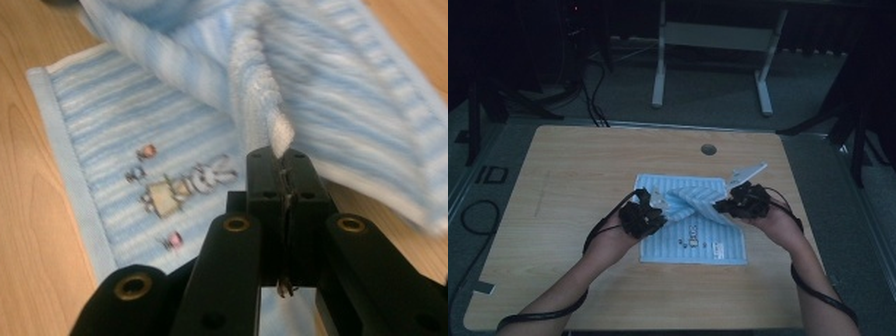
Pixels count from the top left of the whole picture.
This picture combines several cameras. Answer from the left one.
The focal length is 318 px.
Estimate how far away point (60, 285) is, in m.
0.185
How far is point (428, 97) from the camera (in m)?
0.235
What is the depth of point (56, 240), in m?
0.194
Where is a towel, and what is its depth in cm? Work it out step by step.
Pixel: (342, 73)
Opposite edges: (50, 139), (430, 87)
Apparent span = sqrt((430 - 50)^2 + (139 - 87)^2) = 384 px
Actual span: about 27.8 cm
Depth = focal length * actual span / apparent span = 318 * 27.8 / 384 = 23.0 cm
